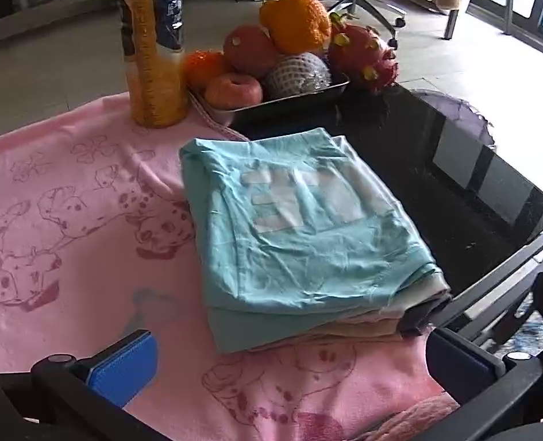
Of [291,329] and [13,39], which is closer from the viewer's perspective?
[291,329]

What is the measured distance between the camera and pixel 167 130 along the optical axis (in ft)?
1.973

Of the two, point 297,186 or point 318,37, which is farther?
point 318,37

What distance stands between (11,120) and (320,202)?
1.362 meters

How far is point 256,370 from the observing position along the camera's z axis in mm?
361

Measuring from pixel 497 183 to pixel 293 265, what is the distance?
0.365 m

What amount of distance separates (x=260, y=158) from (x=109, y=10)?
2.171 m

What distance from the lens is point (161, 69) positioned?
1.757 feet

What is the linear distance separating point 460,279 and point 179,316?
0.298 m

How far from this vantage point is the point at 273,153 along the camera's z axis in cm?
50.2

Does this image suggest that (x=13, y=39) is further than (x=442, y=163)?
Yes

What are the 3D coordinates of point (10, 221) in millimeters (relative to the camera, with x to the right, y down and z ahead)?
(-328, 0, 464)

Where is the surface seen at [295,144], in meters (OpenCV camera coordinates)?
(0.029, -0.093, 0.518)

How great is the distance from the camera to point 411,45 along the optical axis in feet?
5.920

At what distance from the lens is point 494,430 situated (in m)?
0.066

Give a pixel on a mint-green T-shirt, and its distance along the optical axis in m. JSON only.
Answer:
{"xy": [301, 223], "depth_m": 0.418}

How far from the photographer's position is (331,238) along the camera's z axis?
0.408 m

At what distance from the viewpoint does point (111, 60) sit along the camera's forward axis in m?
1.624
